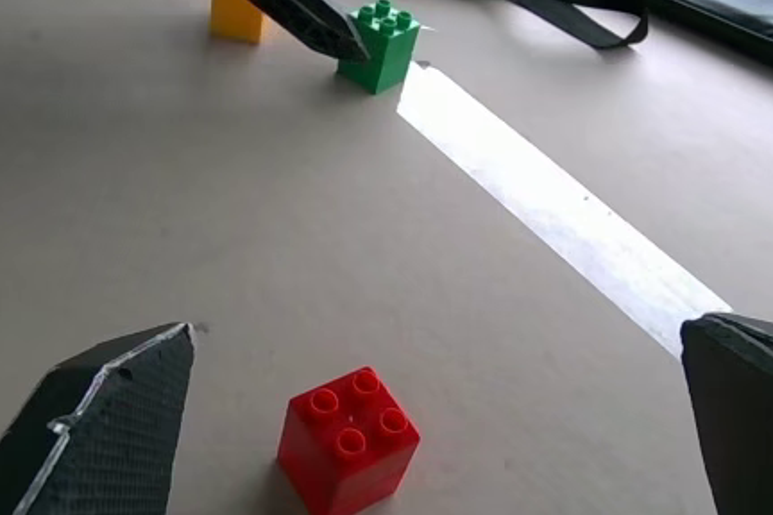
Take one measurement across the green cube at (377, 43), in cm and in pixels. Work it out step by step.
Physical size: about 4.8 cm
Opposite edges: (365, 90), (389, 3)
Size in pixels = sqrt((389 - 365)^2 + (90 - 3)^2) = 90 px
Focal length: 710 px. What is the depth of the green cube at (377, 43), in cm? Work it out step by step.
Distance from the camera = focal length * physical size / size in pixels = 710 * 4.8 / 90 = 37.9 cm
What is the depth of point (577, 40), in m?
0.518
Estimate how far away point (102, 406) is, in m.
0.073
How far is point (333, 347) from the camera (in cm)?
26.1
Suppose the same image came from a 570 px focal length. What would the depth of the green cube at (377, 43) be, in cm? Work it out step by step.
Distance from the camera = focal length * physical size / size in pixels = 570 * 4.8 / 90 = 30.4 cm
